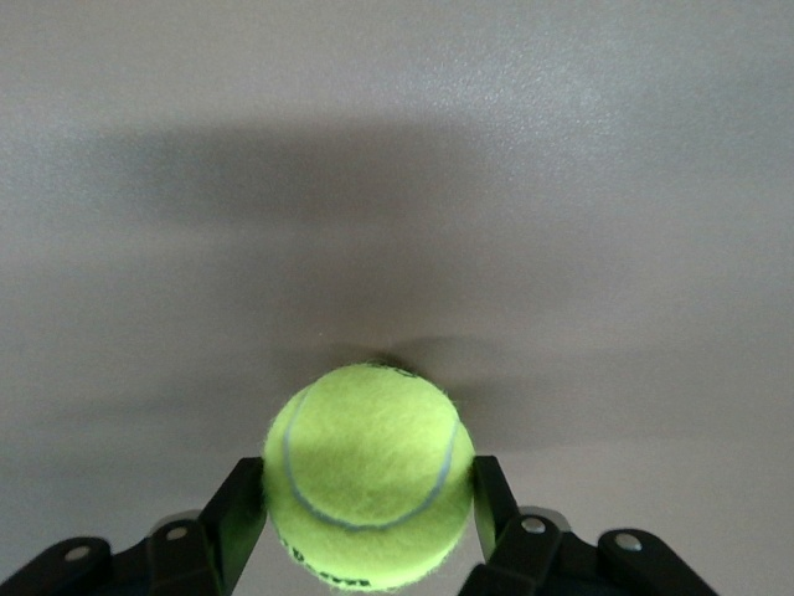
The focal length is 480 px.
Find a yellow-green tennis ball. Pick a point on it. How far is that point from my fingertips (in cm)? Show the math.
Where the fingertips would meet: pixel (368, 474), depth ≈ 16.4 cm
Yellow-green tennis ball: pixel (370, 452), depth ≈ 12.9 cm
Ahead = object depth - fingertip depth = 12.9 - 16.4 = -3.5 cm
Right of the fingertips ≈ 0.3 cm
Down from the fingertips ≈ -1.9 cm
Distance = √(ahead² + right² + down²) = √((-3.5)² + 0.3² + (-1.9)²) = 4.0 cm
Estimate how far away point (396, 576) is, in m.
0.129
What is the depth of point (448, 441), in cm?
13.6
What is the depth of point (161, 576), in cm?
9.1
